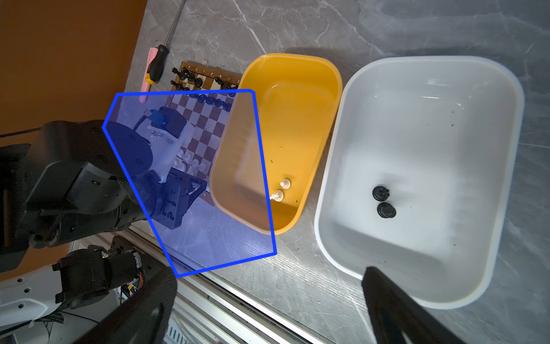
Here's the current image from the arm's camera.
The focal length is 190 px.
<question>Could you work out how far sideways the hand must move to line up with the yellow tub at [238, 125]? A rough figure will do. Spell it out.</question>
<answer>left forty-nine millimetres</answer>
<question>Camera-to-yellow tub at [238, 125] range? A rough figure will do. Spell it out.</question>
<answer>three hundred thirty-seven millimetres</answer>
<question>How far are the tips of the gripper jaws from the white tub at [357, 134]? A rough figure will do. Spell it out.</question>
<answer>two hundred fifty-eight millimetres</answer>
